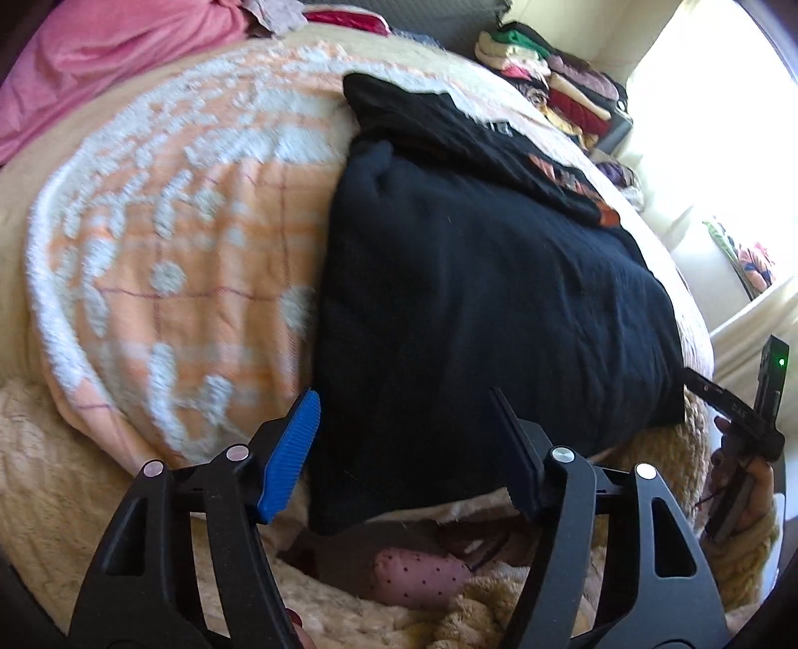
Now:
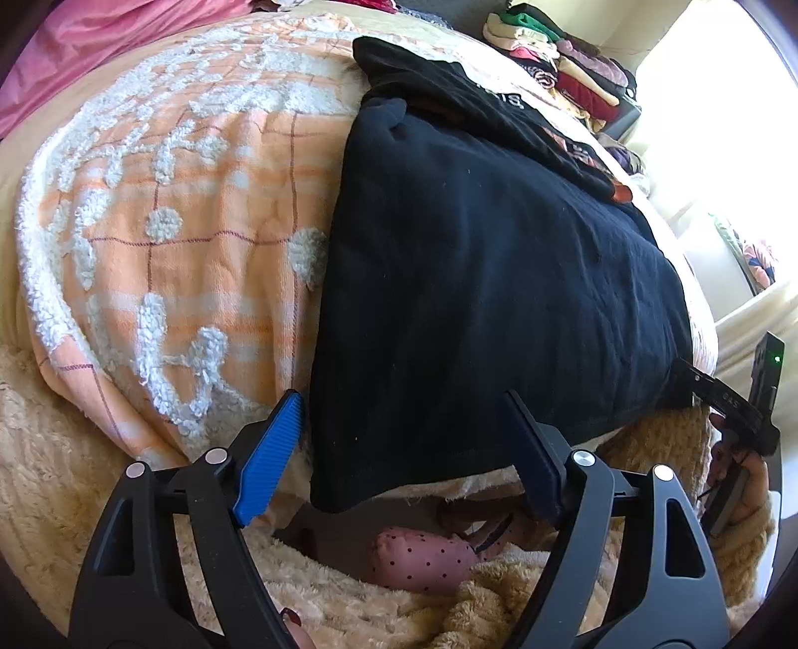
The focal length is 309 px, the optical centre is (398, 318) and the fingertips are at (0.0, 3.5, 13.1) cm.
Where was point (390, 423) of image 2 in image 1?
[378, 457]
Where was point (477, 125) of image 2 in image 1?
[462, 163]
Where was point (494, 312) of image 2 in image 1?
[472, 354]
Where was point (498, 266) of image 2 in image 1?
[476, 310]
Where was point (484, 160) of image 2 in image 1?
[465, 204]
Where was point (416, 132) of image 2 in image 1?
[401, 178]
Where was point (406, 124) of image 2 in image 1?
[391, 170]
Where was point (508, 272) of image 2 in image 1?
[486, 315]
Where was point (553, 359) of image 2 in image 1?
[532, 392]
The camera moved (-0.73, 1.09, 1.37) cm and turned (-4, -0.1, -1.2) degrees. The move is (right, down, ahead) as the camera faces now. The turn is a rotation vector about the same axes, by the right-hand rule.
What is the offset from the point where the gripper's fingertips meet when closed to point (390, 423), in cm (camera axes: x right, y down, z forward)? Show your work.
Same point in image 1: (378, 457)
Lens distortion: too large to triangulate
Depth ≈ 11.5 cm
Right of the camera ≈ -0.3 cm
Down from the camera ≈ 4.1 cm
From the fingertips = (right, down, depth) − fingertips = (-0.3, 4.1, 11.5) − (0.0, 3.5, 13.1) = (-0.3, 0.6, -1.6) cm
If I closed now, would that point be between the fingertips? yes
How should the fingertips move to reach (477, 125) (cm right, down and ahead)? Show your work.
Same point in image 1: (462, 163)
Lens distortion: too large to triangulate
Depth ≈ 20.3 cm
Right of the camera ≈ 6.3 cm
Down from the camera ≈ -15.2 cm
From the fingertips = (right, down, depth) − fingertips = (6.3, -15.2, 20.3) − (0.0, 3.5, 13.1) = (6.3, -18.7, 7.2) cm
If I closed now, would that point be between the fingertips? no
